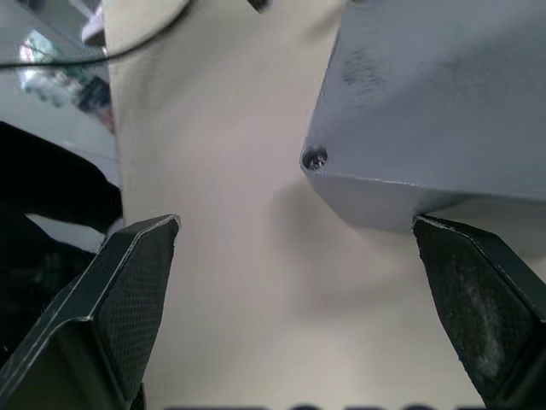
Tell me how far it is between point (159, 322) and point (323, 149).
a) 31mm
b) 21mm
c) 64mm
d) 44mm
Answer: c) 64mm
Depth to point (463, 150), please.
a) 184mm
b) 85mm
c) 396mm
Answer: b) 85mm
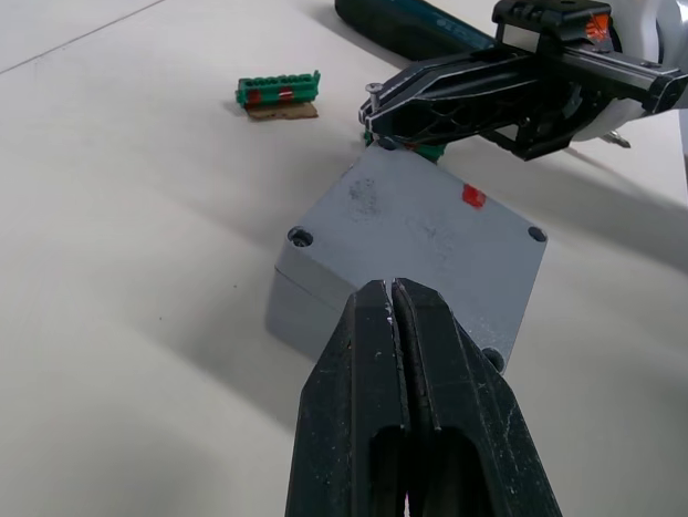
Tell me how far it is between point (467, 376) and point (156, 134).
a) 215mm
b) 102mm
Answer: a) 215mm
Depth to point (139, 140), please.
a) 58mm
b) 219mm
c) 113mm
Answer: b) 219mm
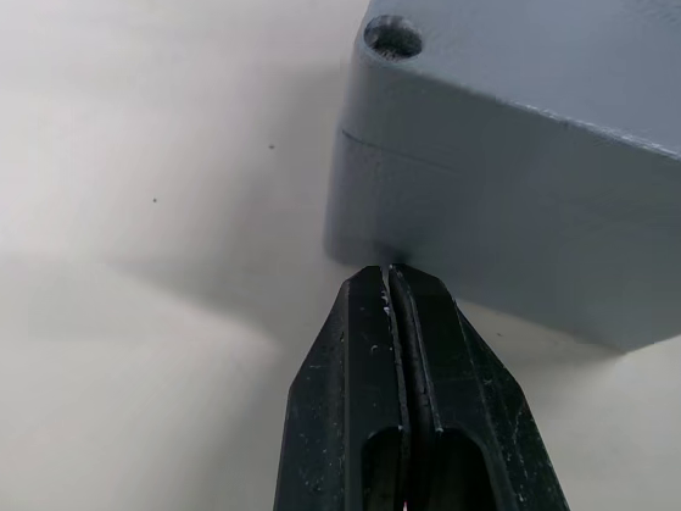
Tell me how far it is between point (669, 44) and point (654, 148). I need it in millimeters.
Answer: 23mm.
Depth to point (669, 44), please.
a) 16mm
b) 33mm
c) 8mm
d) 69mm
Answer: d) 69mm
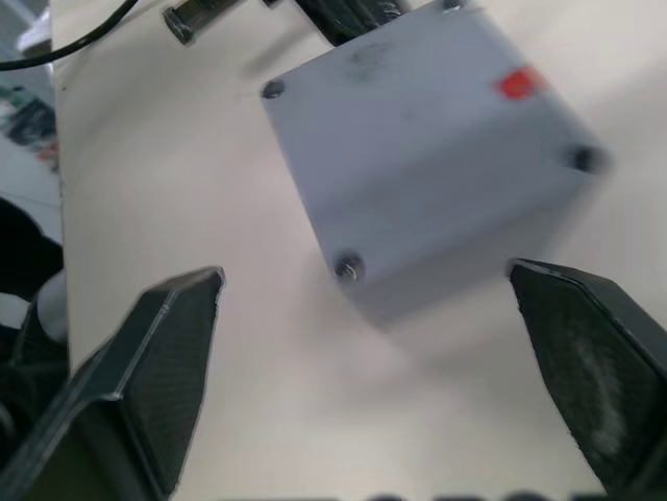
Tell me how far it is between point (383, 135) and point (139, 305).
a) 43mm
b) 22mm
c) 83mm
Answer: c) 83mm
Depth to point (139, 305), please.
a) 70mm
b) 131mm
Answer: a) 70mm
